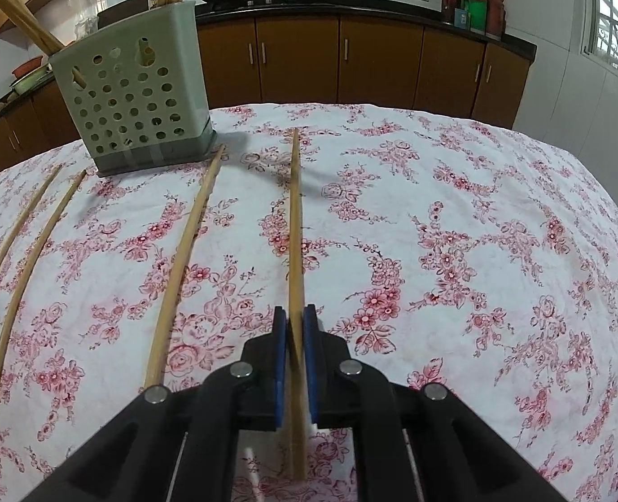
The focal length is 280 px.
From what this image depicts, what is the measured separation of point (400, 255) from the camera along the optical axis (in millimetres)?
156

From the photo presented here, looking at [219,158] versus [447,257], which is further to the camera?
[219,158]

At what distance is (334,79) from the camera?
1.127 meters

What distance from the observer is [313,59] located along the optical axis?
3.435 feet

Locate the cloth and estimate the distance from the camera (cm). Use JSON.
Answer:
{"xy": [475, 248], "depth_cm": 16.2}

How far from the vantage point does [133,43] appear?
12.5 centimetres

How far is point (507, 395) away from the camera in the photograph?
0.098 m

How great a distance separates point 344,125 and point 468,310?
0.218m

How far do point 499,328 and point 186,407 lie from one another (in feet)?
0.502

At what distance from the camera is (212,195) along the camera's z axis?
189mm

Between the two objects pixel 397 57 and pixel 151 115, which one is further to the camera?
pixel 397 57

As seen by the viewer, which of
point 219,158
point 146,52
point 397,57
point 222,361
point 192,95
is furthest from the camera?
point 397,57

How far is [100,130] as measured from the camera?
0.177 metres

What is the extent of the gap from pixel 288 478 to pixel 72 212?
0.858 feet

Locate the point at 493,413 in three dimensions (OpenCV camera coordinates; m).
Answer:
(0.090, 0.078, 0.094)

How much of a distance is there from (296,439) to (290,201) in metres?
0.144

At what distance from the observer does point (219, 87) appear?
1113 millimetres

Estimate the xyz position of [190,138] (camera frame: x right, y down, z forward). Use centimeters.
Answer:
(-9.9, -9.6, 20.5)
